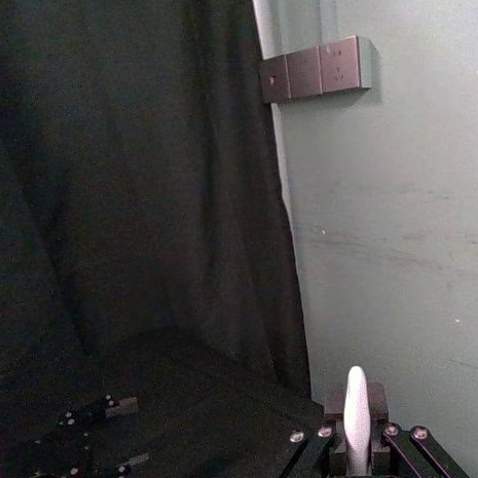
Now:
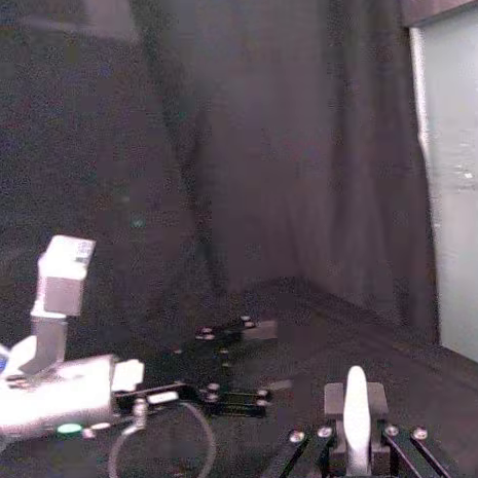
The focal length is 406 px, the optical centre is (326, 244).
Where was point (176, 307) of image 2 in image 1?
[37, 371]
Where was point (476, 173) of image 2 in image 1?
[328, 231]
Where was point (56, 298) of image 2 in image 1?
out of view
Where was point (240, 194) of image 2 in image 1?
[108, 253]
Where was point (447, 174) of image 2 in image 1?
[306, 229]
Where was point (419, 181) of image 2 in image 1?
[283, 235]
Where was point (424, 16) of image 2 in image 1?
[280, 98]
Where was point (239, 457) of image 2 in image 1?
out of view
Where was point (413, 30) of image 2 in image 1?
[274, 105]
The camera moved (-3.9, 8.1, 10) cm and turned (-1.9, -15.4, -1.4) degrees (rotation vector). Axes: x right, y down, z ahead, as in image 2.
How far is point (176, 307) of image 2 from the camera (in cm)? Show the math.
In image 1: (37, 371)
Lens distortion: small
With the camera's turn undone = (37, 371) rotated by (1.9, 15.4, 1.4) degrees = (177, 336)
Disparity in y = 336 - 307 = 29 px
Pixels from centre = 336 - 244 = 92 px
Depth = (focal length · move down - pixels from centre · move ahead) / disparity = (406 · 8.1 - 92 · 10) / 29 = (3288.6 - 920) / 29 = 2368.6 / 29 = 81.7 cm
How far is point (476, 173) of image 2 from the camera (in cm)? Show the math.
In image 1: (328, 231)
Lens distortion: small
With the camera's turn undone = (328, 231) rotated by (1.9, 15.4, 1.4) degrees = (441, 218)
Disparity in y = 218 - 173 = 45 px
Pixels from centre = 218 - 244 = -26 px
Depth = (focal length · move down - pixels from centre · move ahead) / disparity = (406 · 8.1 - (-26) · 10) / 45 = (3288.6 - (-260)) / 45 = 3548.6 / 45 = 78.9 cm
